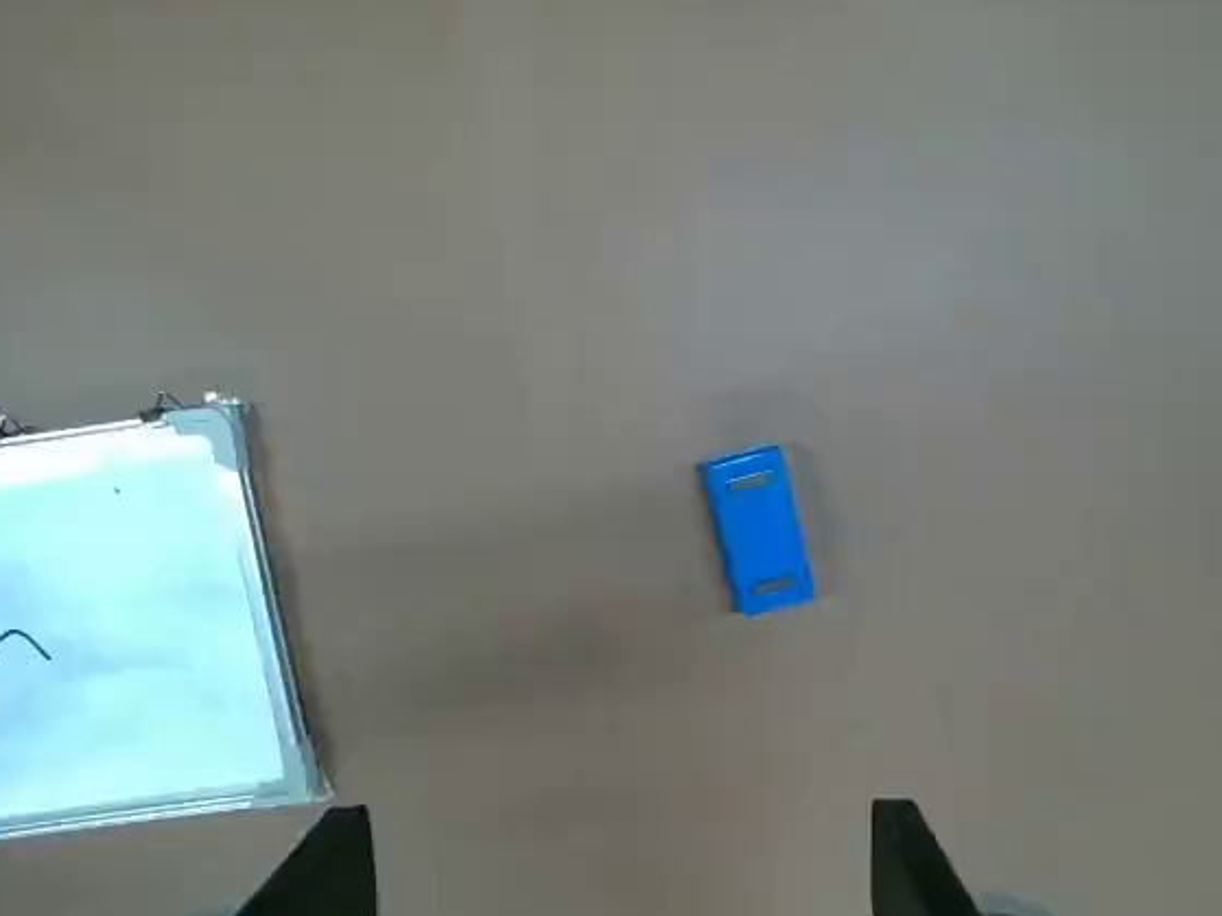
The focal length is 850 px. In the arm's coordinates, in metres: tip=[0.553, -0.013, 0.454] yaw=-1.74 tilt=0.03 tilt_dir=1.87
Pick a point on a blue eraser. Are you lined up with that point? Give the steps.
Blue eraser: at (748, 484)
Spot straight below the gripper: (686, 505)
Offset right in the image: about 0.043 m
Offset up in the image: about 0.018 m
Image right, in the arm's axes = (cos(yaw), sin(yaw)) = (cos(-1.74), sin(-1.74)) = (-0.168, -0.986)
Image up, in the arm's axes = (-sin(yaw), cos(yaw)) = (0.986, -0.168)
Move = offset right * image right + offset up * image up = 0.043 * (-0.168, -0.986) + 0.018 * (0.986, -0.168) = (0.011, -0.045) m
Goal = tip + move = (0.553, -0.013) + (0.011, -0.045) = (0.564, -0.058) m
Length of the move = sqrt(0.011^2 + (-0.045)^2) = 0.046 m
Lined up (within 0.02 m)? 0.046 >= 0.02, so no
